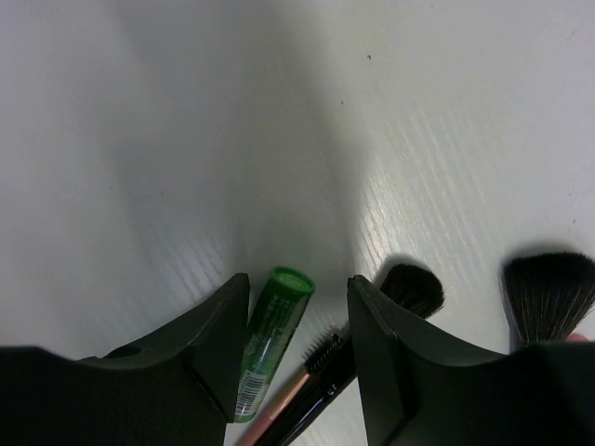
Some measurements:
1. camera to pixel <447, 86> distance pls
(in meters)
0.133 m
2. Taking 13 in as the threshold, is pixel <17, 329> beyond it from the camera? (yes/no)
no
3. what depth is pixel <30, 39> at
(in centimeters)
12.4 cm
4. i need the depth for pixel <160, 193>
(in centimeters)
14.0 cm
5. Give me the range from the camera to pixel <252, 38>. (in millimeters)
127 mm
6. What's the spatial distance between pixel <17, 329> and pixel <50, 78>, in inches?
4.1 in
